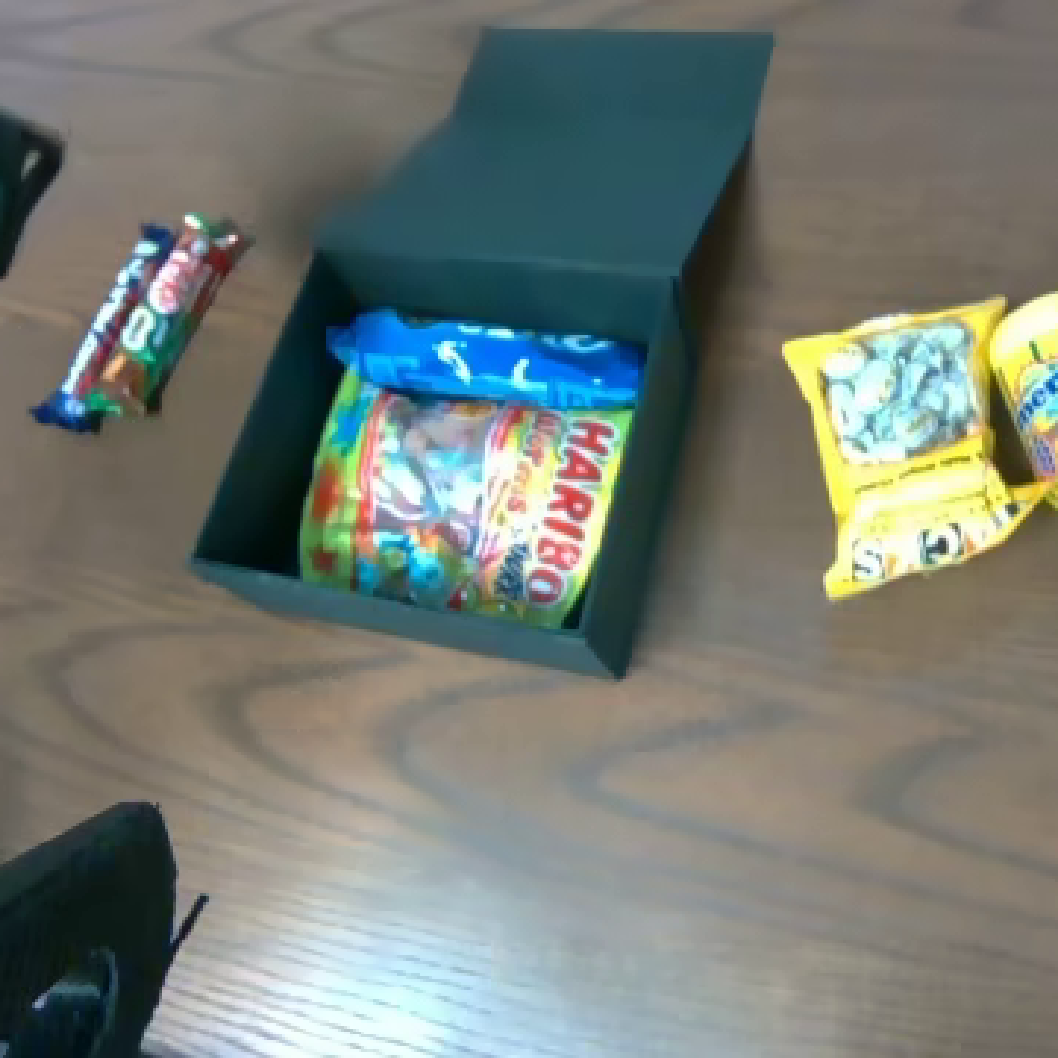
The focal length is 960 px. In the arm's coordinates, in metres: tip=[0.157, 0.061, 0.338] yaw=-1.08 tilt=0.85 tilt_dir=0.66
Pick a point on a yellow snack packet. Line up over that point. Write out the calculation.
Yellow snack packet: at (889, 377)
Spot straight below the gripper: (780, 922)
Offset right in the picture ≈ 0.067 m
Offset up in the picture ≈ 0.241 m
Picture right, in the arm's axes = (cos(yaw), sin(yaw)) = (cos(-1.08), sin(-1.08)) = (0.471, -0.882)
Picture up, in the arm's axes = (-sin(yaw), cos(yaw)) = (0.882, 0.471)
Move = offset right · picture right + offset up · picture up = 0.067 · (0.471, -0.882) + 0.241 · (0.882, 0.471) = (0.244, 0.054) m
New position = tip + move = (0.157, 0.061) + (0.244, 0.054) = (0.401, 0.115) m
Length of the move = √(0.244² + 0.054²) = 0.250 m
Lined up already (within 0.02 m)? 0.250 ≥ 0.02, so no
